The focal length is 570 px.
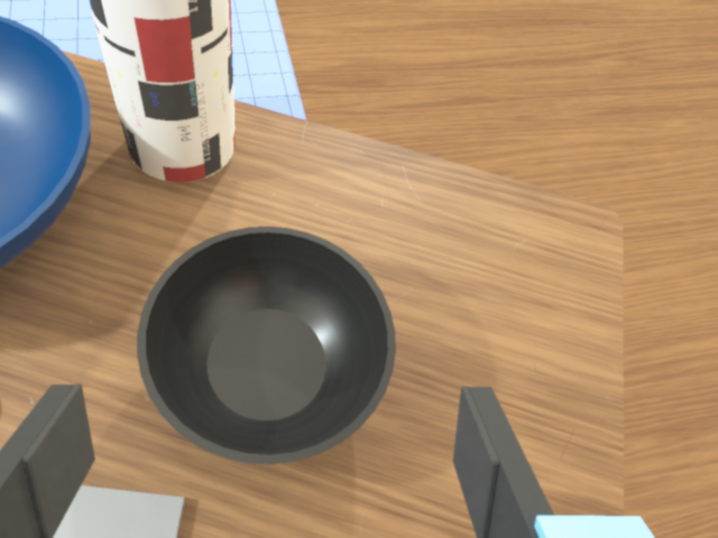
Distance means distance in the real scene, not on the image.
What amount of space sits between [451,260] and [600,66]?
1.615 m

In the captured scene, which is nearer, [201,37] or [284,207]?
[201,37]

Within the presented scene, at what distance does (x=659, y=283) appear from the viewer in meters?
1.282

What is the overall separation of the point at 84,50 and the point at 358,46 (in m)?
1.324

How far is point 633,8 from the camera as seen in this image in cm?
183.0

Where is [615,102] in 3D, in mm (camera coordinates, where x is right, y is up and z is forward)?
(684, 447, 1578)

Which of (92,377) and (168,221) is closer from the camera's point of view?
(92,377)

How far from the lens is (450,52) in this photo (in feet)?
5.192

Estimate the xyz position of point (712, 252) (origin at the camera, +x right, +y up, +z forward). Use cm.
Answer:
(80.0, 3.7, 135.3)

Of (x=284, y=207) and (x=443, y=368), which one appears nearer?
(x=443, y=368)

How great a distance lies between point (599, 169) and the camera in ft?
4.707

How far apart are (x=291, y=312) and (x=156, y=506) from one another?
0.298 feet

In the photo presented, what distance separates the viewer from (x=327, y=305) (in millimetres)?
239

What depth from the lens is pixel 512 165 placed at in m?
1.395

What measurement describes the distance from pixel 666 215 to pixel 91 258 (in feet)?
4.675

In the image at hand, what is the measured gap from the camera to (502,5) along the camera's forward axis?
5.692 feet

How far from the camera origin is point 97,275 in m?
0.241
